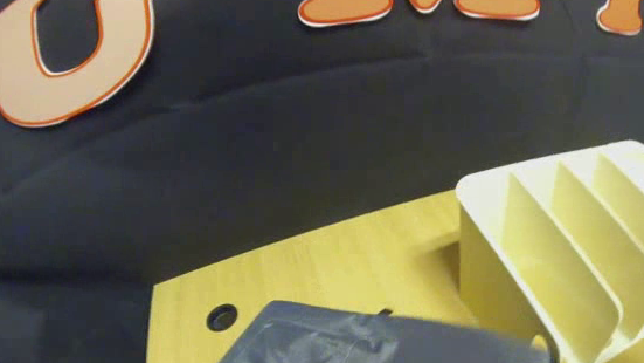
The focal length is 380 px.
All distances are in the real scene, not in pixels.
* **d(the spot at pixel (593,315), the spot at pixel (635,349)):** 12.6 cm
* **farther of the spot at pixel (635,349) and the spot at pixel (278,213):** The spot at pixel (278,213)
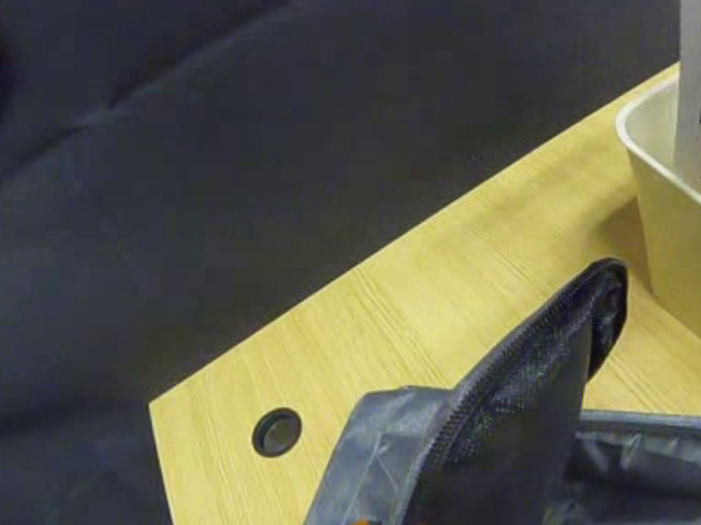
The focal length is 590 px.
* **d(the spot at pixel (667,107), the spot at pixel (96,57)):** 41.1 cm
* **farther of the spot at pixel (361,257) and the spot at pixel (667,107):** The spot at pixel (361,257)
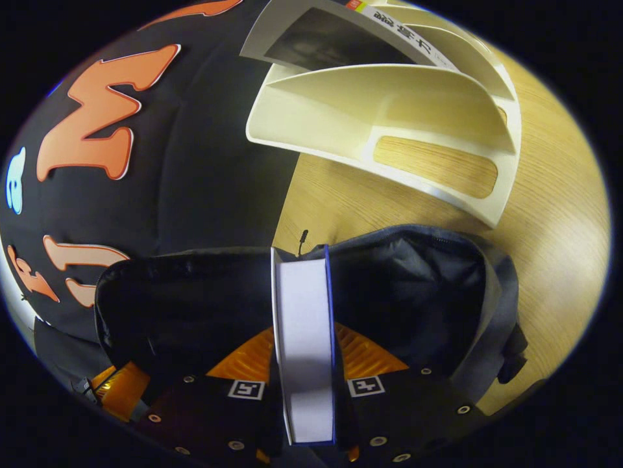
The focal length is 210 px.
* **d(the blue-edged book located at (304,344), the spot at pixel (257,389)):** 4.8 cm
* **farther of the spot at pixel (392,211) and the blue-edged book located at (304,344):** The spot at pixel (392,211)
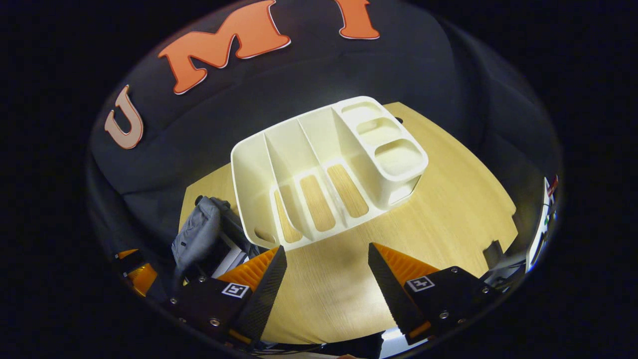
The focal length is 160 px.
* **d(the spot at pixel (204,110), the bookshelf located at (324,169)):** 44.2 cm
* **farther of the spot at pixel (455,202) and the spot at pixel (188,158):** The spot at pixel (188,158)
